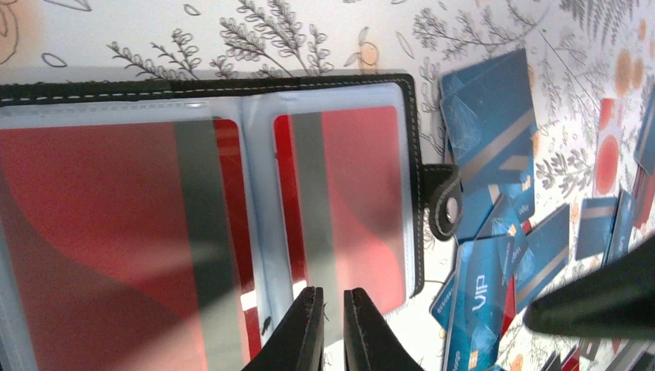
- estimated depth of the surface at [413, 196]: 147 mm.
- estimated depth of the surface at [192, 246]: 94 mm.
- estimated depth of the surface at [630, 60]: 304 mm.
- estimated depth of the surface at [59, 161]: 76 mm.
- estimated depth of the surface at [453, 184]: 129 mm.
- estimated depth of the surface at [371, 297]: 138 mm.
